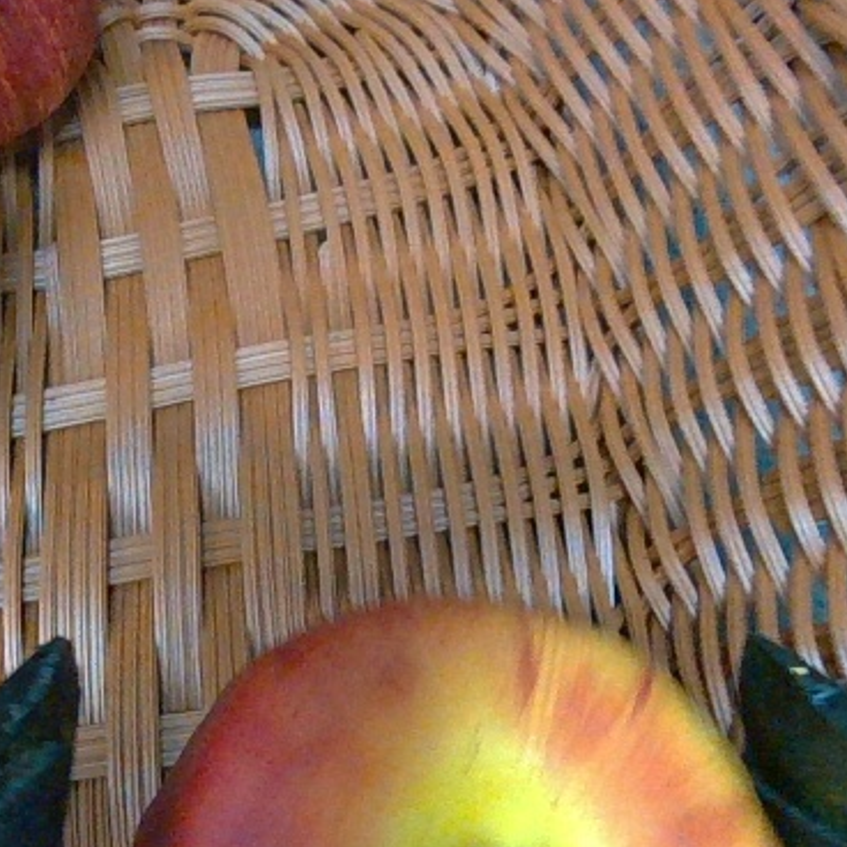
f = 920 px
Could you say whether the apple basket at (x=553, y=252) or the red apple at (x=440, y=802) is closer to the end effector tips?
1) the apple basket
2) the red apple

2)

